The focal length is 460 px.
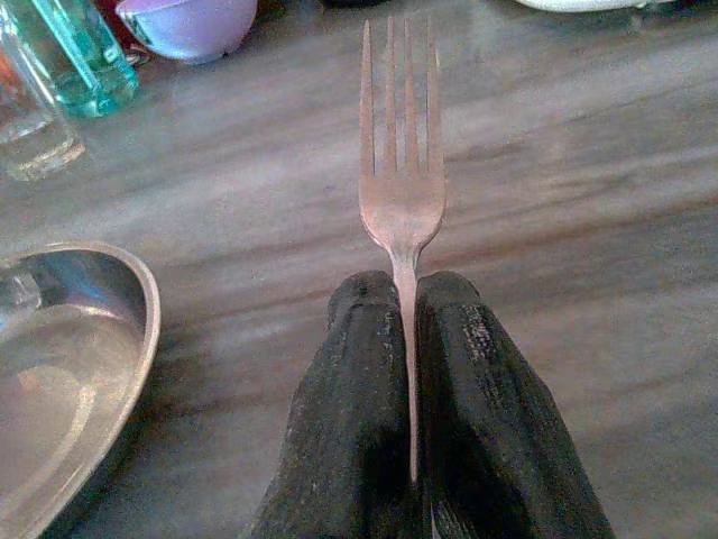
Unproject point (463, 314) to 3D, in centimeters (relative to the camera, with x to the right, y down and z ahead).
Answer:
(1.8, 0.9, 7.3)

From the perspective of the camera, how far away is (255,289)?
0.629 feet

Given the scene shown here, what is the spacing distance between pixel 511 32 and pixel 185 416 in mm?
331

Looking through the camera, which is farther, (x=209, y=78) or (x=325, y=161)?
(x=209, y=78)

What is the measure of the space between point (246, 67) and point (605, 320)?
1.159 feet

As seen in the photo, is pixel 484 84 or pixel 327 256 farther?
pixel 484 84

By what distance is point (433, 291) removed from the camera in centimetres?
8.6

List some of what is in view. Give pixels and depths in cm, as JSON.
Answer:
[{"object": "fork", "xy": [403, 208], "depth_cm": 11.6}]

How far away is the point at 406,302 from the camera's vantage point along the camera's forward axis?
0.334 feet

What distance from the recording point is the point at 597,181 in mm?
197

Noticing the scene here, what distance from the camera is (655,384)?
5.12 inches

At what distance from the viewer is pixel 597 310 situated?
5.95 inches

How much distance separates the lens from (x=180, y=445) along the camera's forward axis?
0.15m

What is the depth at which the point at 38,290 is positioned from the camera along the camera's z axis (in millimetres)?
188

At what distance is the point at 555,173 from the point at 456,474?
0.583ft

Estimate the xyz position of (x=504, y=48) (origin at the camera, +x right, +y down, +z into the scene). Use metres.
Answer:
(0.103, -0.148, 0.314)

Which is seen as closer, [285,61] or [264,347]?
[264,347]

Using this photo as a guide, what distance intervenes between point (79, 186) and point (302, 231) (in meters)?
0.18
